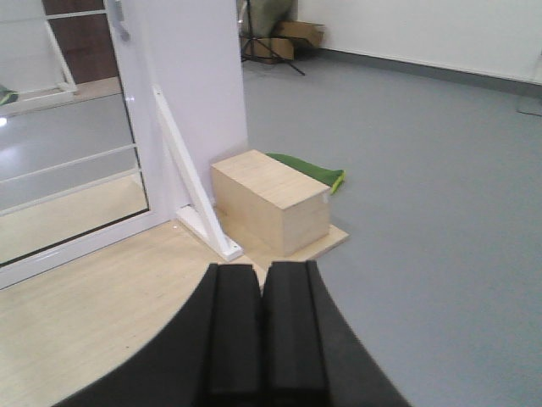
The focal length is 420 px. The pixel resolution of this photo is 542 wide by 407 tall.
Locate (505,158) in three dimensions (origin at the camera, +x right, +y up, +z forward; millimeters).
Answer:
(1243, 148, 2174)

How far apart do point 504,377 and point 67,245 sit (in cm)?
142.4

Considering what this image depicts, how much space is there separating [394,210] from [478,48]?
211.0cm

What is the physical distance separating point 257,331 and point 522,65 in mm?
3582

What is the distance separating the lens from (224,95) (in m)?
1.707

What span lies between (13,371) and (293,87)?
9.397 feet

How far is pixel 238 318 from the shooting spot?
9.8cm

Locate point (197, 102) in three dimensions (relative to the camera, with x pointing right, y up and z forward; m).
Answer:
(-0.261, 0.332, 1.640)

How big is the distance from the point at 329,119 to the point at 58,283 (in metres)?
1.956

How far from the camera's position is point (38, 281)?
56.97 inches

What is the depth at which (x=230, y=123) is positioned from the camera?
5.805 feet

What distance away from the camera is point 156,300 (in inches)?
52.37

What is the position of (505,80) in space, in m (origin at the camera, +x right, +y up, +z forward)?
(1.787, 0.785, 3.123)

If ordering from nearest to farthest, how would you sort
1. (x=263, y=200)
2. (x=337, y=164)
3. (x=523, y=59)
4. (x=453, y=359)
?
(x=453, y=359)
(x=263, y=200)
(x=337, y=164)
(x=523, y=59)

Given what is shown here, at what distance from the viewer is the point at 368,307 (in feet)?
4.287

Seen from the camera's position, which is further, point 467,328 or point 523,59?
point 523,59

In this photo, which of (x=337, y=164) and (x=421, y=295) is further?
(x=337, y=164)

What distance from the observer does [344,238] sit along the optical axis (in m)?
1.592

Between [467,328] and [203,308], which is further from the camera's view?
[467,328]

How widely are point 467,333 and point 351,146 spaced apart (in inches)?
53.22

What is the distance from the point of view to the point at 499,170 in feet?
6.745

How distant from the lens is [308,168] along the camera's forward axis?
2.011 meters

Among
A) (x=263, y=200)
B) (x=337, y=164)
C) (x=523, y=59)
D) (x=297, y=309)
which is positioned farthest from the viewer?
(x=523, y=59)
